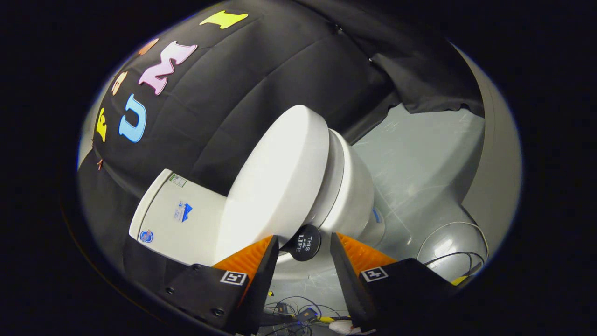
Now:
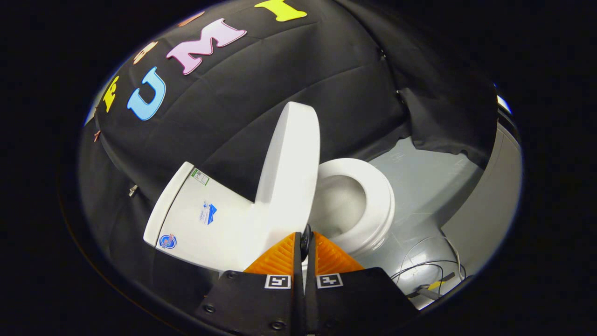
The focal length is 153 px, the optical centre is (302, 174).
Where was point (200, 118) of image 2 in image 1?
[179, 129]
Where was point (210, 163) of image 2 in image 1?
[197, 169]
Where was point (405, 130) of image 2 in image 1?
[395, 97]
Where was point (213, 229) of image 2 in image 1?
[188, 225]
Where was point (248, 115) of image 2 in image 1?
[218, 117]
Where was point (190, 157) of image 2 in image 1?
[178, 167]
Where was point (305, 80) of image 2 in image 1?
[262, 70]
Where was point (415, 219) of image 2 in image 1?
[426, 195]
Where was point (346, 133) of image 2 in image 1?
[325, 113]
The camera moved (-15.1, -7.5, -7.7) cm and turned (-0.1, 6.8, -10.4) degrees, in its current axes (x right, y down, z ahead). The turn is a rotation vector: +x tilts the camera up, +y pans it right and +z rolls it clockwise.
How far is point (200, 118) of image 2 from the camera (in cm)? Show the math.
In image 1: (179, 129)
Lens distortion: too large to triangulate
Estimated depth ≈ 56.7 cm
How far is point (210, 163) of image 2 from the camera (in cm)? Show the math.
In image 1: (197, 169)
Lens distortion: too large to triangulate
Estimated depth ≈ 72.5 cm
